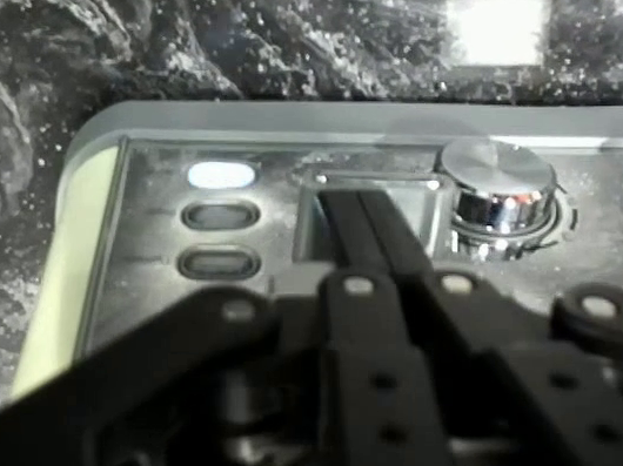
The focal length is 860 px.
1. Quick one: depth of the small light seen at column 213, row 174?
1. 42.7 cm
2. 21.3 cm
2
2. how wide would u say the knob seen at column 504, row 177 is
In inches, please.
0.9 in
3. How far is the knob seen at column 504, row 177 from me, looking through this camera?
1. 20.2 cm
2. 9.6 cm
1
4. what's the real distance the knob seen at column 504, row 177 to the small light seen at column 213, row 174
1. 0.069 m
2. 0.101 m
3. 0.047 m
1
